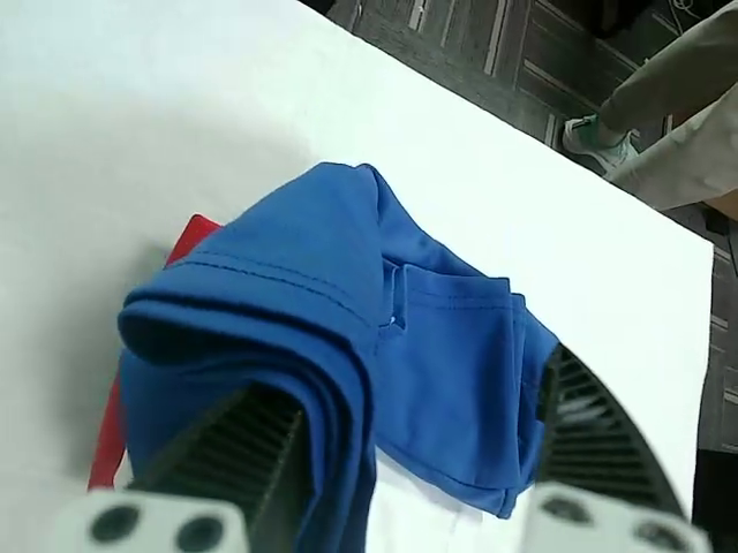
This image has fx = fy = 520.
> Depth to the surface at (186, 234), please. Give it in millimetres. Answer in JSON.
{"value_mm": 252}
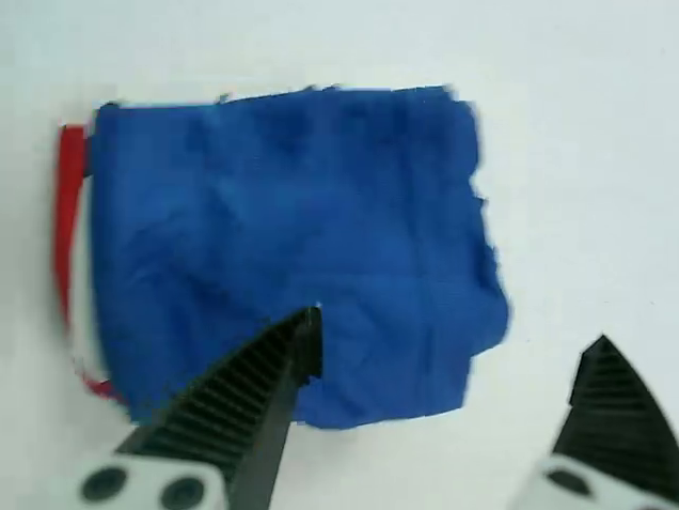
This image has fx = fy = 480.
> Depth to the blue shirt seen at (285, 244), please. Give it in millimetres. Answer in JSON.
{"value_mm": 231}
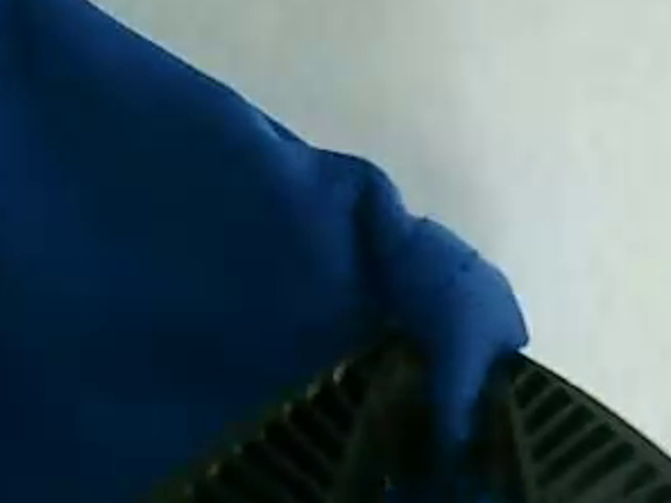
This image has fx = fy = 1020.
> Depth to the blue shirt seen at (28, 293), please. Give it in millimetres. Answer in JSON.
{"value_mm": 171}
